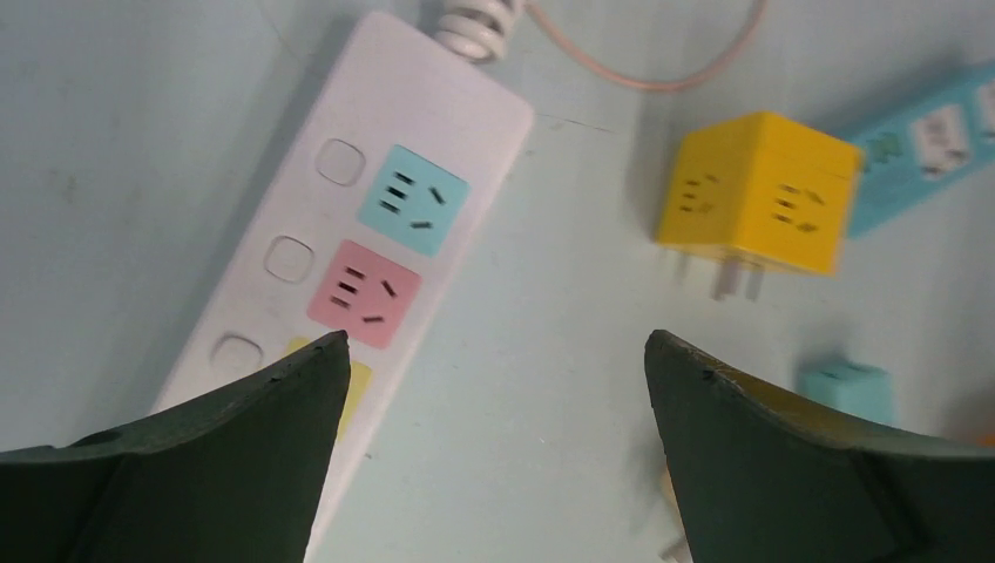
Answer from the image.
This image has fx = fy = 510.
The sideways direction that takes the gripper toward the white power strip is left.
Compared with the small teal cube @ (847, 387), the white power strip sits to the left in the photo.
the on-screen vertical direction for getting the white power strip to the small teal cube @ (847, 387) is down
